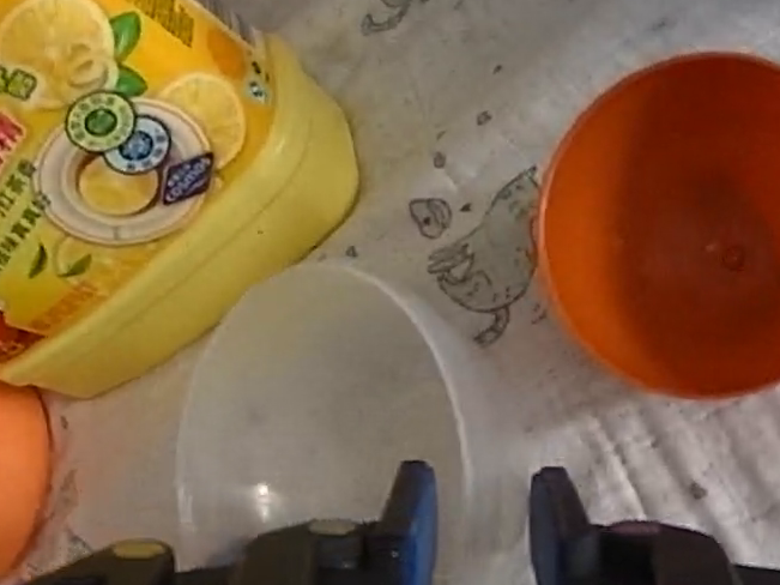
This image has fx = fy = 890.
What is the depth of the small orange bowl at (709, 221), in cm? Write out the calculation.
True size ≈ 6.6 cm
Opposite edges: (710, 52), (710, 399)
Apparent size = 399 - 52 = 347 px
Depth = focal length * true size / apparent size = 890 * 6.6 / 347 = 16.9 cm
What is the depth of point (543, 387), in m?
0.201
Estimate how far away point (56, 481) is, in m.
0.288
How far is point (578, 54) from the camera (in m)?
0.230
